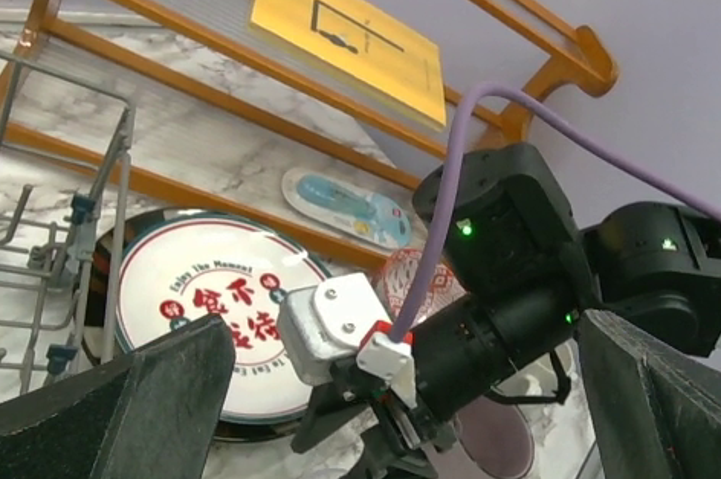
- How far in the gripper's pointing direction does the dish rack at pixel 8,272 lie beyond the fingertips? In cm, please. Return JSON.
- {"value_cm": 17.8}
- The gripper must shift which way to line up with the dish rack at pixel 8,272, left or right? Return JSON.
- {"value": "left"}
